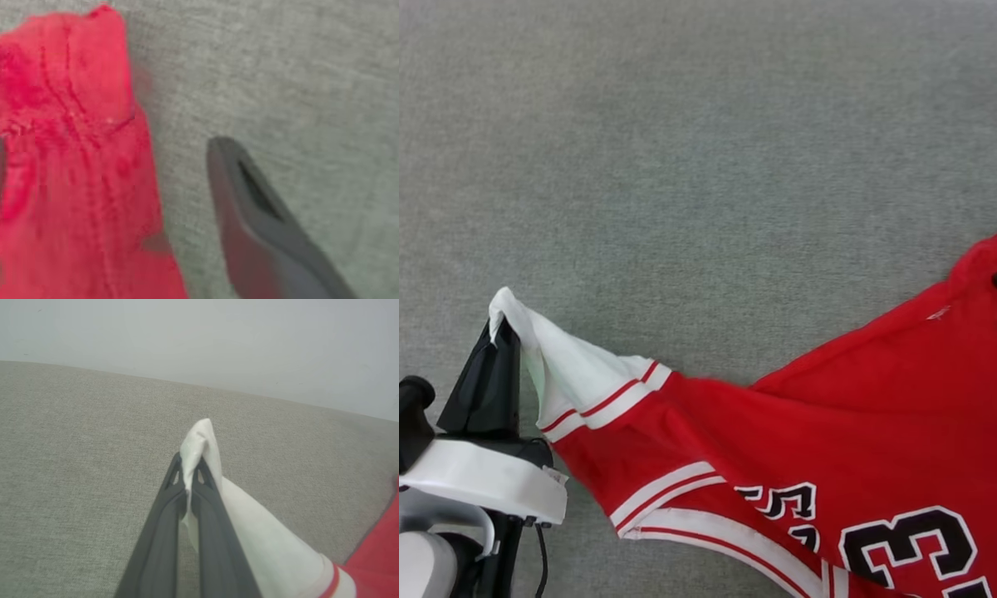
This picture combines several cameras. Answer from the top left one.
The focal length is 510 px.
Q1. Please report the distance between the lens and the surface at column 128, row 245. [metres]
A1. 0.125

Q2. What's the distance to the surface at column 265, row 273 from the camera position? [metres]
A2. 0.082

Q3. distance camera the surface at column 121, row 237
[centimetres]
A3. 12.4

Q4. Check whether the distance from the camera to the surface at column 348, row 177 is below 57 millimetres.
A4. No.

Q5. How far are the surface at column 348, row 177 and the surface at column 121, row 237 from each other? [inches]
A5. 2.2

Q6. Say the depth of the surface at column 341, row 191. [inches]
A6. 5.1

